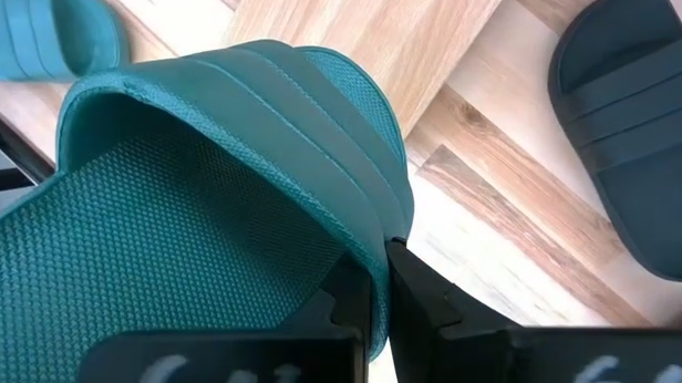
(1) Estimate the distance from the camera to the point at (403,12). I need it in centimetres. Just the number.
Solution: 29.7
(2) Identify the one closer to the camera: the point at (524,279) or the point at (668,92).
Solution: point at (668,92)
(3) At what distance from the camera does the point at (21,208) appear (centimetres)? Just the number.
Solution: 9.9
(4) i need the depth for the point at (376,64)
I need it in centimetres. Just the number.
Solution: 31.2
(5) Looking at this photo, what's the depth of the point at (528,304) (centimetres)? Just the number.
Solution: 36.4
